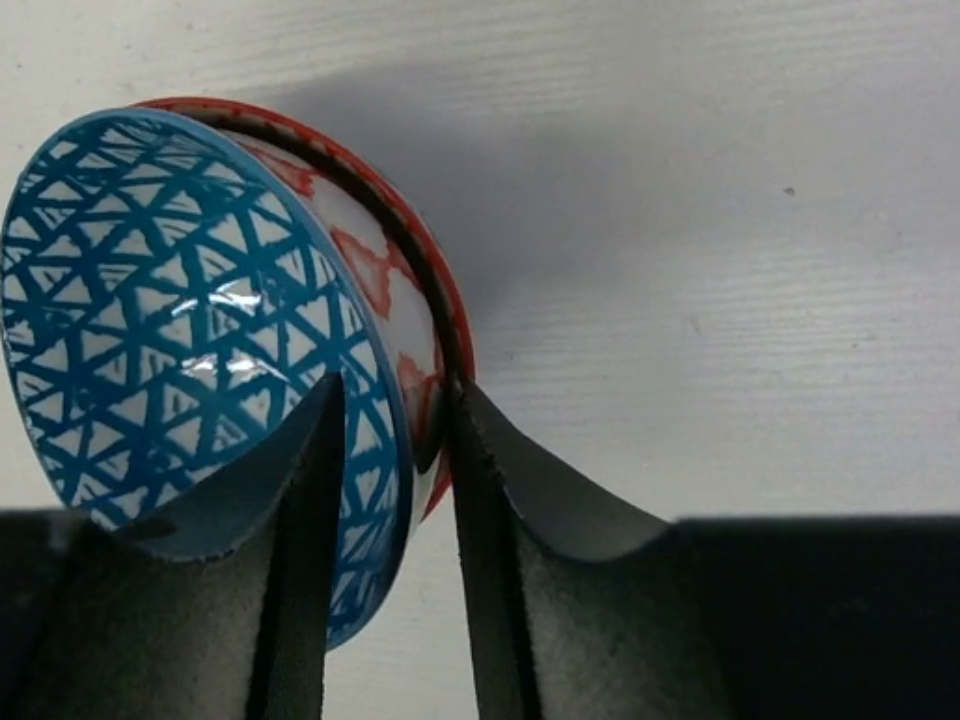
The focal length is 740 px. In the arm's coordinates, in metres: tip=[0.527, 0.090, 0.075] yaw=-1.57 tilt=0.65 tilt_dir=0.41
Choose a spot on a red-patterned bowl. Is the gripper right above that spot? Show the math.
Red-patterned bowl: pixel (390, 245)
Going straight down, the gripper lands at: (464, 287)
Error right in the image ≈ -0.003 m
Error up in the image ≈ 0.025 m
Image right, in the arm's axes = (cos(yaw), sin(yaw)) = (cos(-1.57), sin(-1.57)) = (0.001, -1.000)
Image up, in the arm's axes = (-sin(yaw), cos(yaw)) = (1.000, 0.001)
Move = error right · image right + error up · image up = -0.003 · (0.001, -1.000) + 0.025 · (1.000, 0.001) = (0.025, 0.003) m
New position = tip + move = (0.527, 0.090) + (0.025, 0.003) = (0.552, 0.093) m
Distance to move = √(0.025² + 0.003²) = 0.025 m
Lined up (within 0.02 m)? 0.025 ≥ 0.02, so no
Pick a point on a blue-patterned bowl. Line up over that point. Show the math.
Blue-patterned bowl: pixel (185, 329)
Going straight down, the gripper lands at: (464, 287)
Error right in the image ≈ -0.069 m
Error up in the image ≈ -0.008 m
Image right, in the arm's axes = (cos(yaw), sin(yaw)) = (cos(-1.57), sin(-1.57)) = (0.001, -1.000)
Image up, in the arm's axes = (-sin(yaw), cos(yaw)) = (1.000, 0.001)
Move = error right · image right + error up · image up = -0.069 · (0.001, -1.000) + (-0.008) · (1.000, 0.001) = (-0.008, 0.069) m
New position = tip + move = (0.527, 0.090) + (-0.008, 0.069) = (0.519, 0.159) m
Distance to move = √((-0.008)² + 0.069²) = 0.069 m
Lined up already (within 0.02 m)? 0.069 ≥ 0.02, so no
